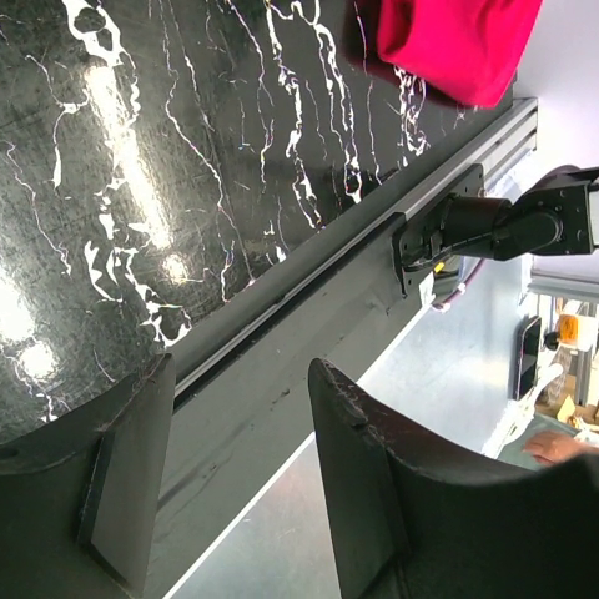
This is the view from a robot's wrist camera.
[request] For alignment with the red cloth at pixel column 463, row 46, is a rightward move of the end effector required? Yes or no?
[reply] Yes
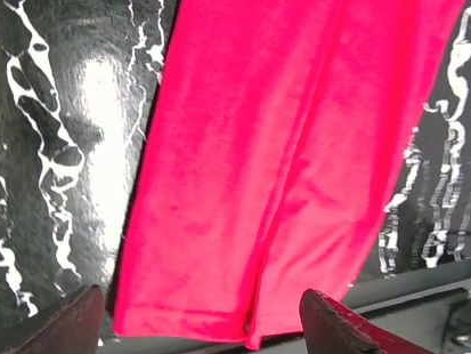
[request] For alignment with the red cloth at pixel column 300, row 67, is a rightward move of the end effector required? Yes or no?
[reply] Yes
